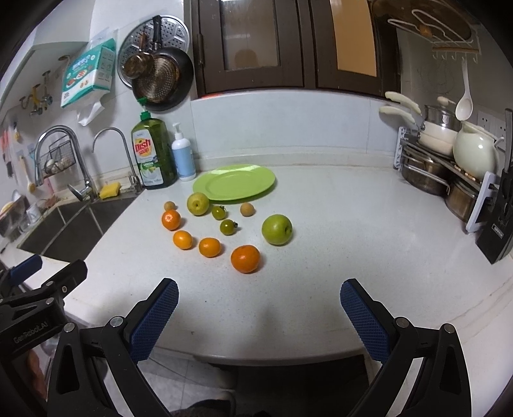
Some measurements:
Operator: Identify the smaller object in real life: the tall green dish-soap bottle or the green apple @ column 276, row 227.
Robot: green apple
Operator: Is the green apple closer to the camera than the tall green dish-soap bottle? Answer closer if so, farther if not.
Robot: closer
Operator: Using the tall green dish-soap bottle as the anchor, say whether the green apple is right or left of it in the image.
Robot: right
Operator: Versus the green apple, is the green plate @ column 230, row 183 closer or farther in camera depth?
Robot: farther
